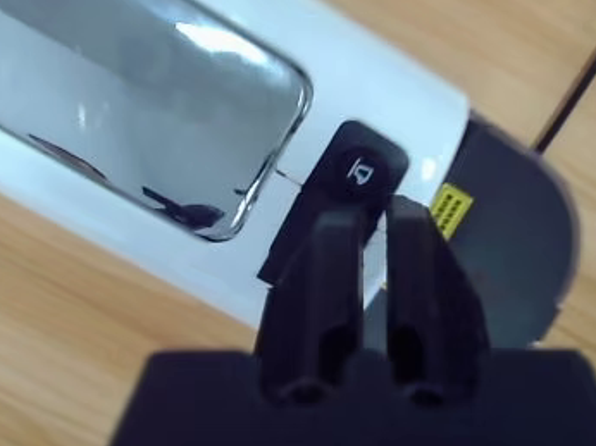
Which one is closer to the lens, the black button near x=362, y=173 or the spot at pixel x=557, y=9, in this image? The nearer one is the black button near x=362, y=173.
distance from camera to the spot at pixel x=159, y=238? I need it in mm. Roughly 143 millimetres from the viewpoint.
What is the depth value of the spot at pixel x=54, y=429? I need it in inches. About 14.9 inches from the camera.
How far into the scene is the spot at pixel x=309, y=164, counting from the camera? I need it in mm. Its depth is about 129 millimetres.
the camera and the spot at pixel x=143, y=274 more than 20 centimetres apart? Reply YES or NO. YES
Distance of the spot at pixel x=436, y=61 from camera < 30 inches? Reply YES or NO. YES
